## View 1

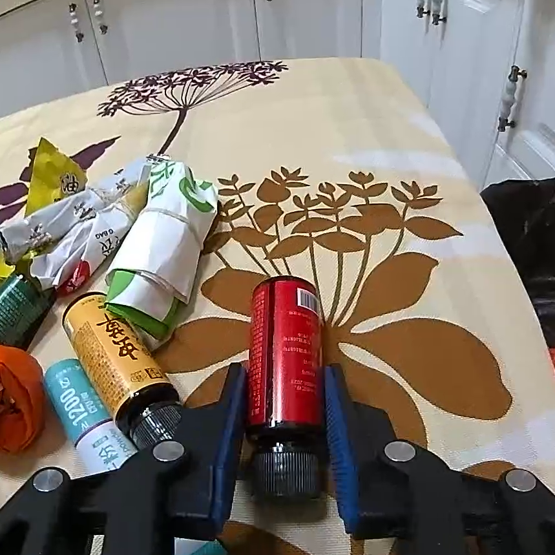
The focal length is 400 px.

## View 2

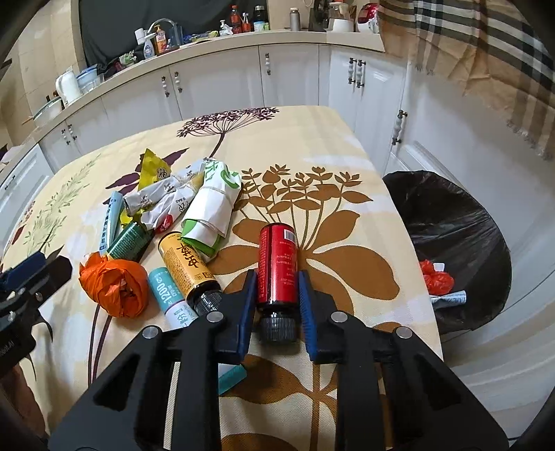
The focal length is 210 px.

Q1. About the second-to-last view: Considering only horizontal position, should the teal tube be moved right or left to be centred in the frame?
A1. Right

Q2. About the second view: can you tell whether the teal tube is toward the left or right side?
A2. Left

